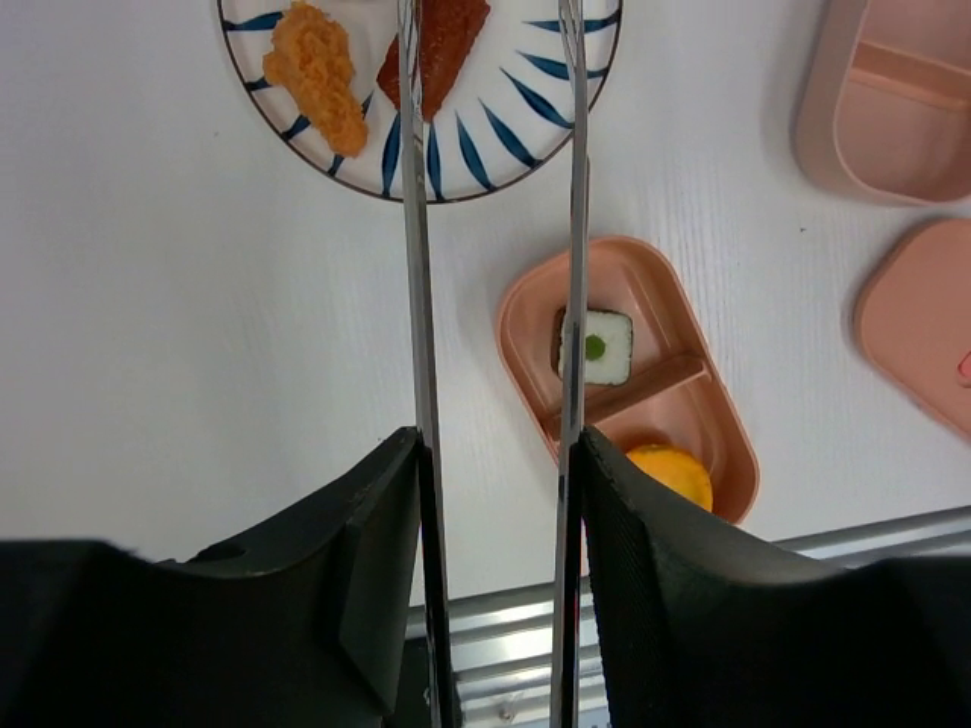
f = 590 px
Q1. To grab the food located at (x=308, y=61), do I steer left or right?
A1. Left, judging by the image.

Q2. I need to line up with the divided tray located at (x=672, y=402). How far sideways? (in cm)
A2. Estimate: 10.7 centimetres to the right.

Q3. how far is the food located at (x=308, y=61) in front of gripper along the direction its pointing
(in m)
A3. 0.202 metres from the fingertips.

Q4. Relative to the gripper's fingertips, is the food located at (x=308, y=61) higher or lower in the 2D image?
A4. In the 2D image, the food located at (x=308, y=61) appears higher than the gripper's fingertips.

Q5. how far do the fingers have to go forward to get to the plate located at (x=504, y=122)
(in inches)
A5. Estimated 8.8 inches.

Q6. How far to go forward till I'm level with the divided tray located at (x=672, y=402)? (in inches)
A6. Around 5.3 inches to go.

